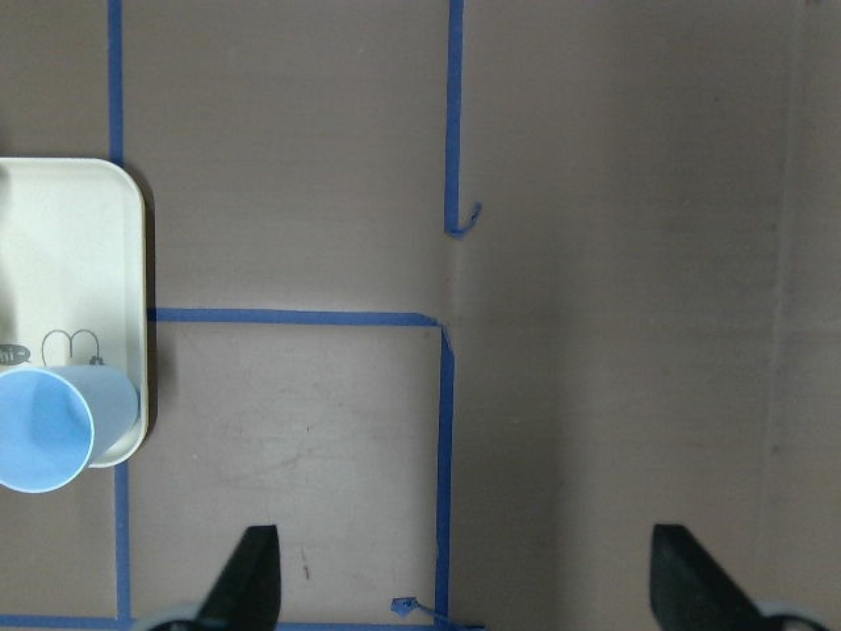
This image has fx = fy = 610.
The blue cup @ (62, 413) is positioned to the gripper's left.
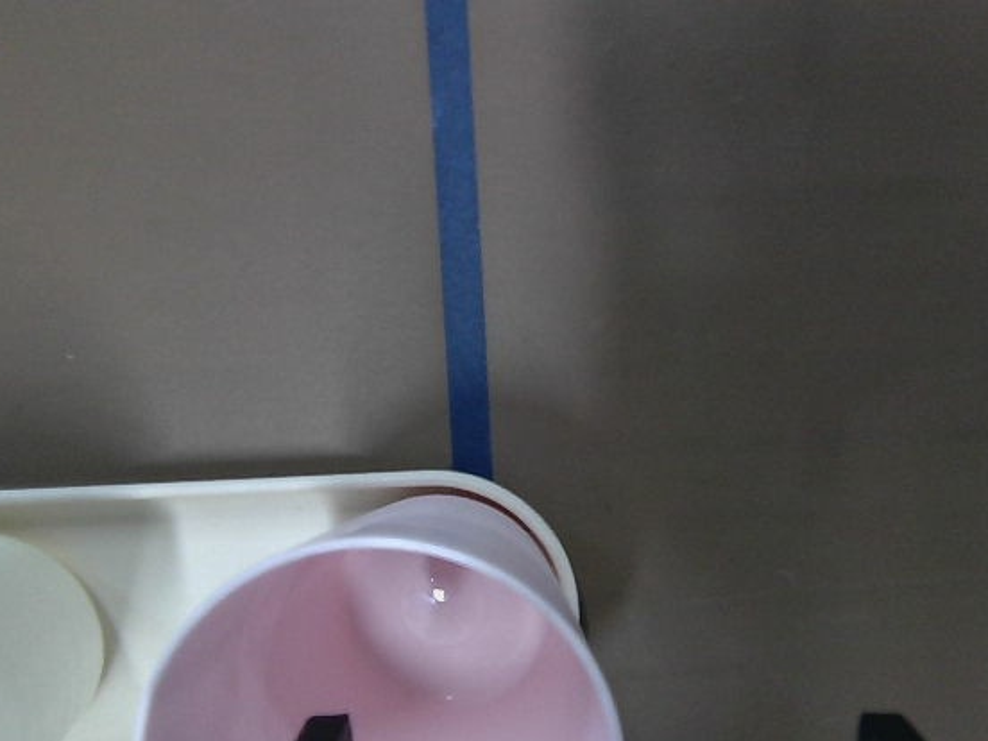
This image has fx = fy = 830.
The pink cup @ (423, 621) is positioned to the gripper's left.
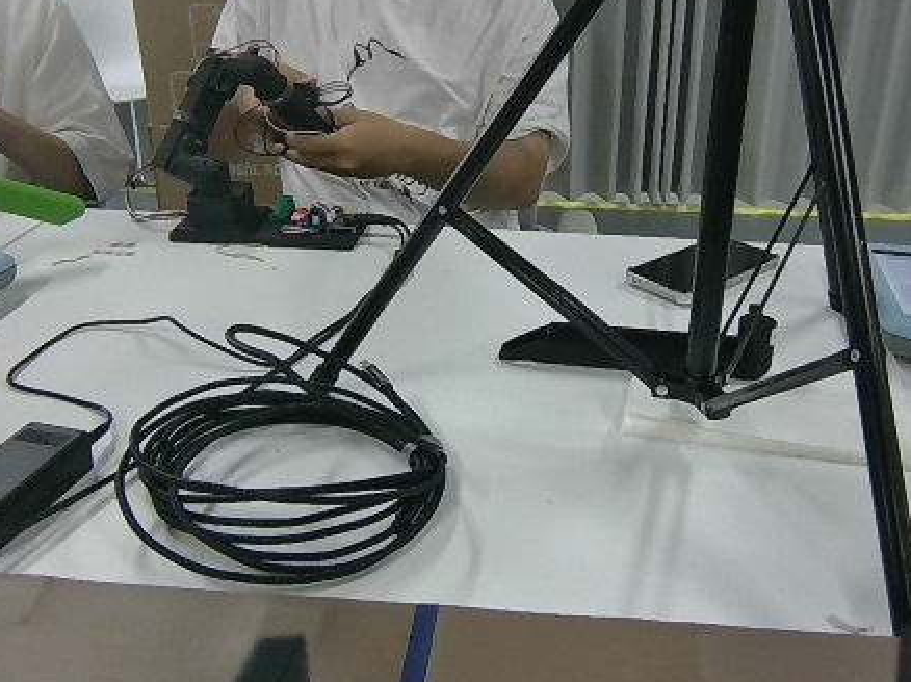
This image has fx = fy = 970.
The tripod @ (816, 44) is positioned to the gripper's right.
